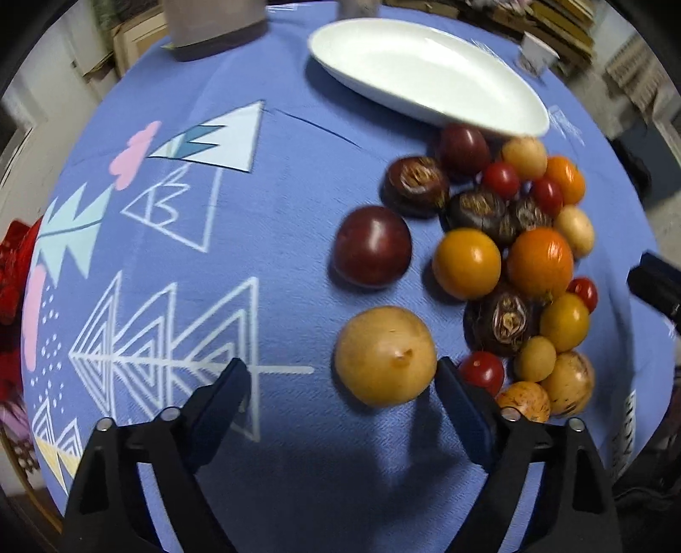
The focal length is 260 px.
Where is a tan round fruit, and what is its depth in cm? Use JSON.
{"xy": [386, 356], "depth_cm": 9.6}
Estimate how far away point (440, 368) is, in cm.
10.8
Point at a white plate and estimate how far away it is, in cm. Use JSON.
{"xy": [422, 72], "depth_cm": 19.7}
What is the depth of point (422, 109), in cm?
13.9
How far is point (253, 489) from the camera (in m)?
0.106
